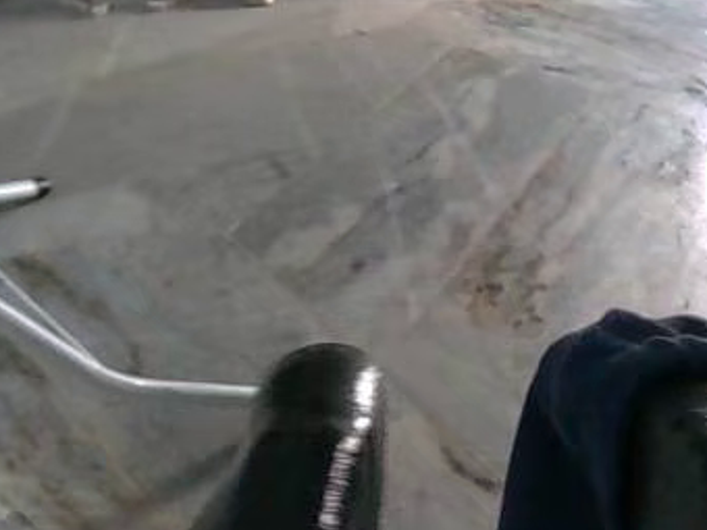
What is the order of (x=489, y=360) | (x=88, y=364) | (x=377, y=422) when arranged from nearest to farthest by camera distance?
(x=377, y=422) → (x=88, y=364) → (x=489, y=360)

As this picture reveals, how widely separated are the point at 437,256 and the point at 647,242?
1.124 feet

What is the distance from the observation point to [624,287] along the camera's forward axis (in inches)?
47.99

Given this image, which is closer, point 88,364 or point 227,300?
point 88,364

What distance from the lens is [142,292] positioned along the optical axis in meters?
1.18

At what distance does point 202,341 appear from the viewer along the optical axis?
3.643ft

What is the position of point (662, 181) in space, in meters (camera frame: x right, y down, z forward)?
(0.534, -0.144, 1.434)

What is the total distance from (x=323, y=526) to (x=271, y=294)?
43.98 inches

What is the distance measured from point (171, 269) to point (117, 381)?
13.84 inches

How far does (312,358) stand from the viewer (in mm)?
96

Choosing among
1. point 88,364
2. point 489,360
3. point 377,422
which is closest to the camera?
point 377,422

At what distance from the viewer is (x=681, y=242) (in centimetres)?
130.9

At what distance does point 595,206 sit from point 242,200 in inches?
22.12

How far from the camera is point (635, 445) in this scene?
8.2cm

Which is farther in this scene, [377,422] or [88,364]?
[88,364]

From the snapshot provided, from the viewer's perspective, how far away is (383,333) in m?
1.13

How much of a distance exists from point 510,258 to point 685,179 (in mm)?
416

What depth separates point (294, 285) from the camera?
1.19m

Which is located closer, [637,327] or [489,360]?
[637,327]

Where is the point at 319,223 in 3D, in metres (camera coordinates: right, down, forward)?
(-0.047, -0.060, 1.300)

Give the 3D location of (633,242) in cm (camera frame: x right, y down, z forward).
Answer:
(44.0, -3.7, 130.2)

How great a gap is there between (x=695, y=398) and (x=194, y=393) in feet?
2.91

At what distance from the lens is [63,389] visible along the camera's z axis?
1.05 meters
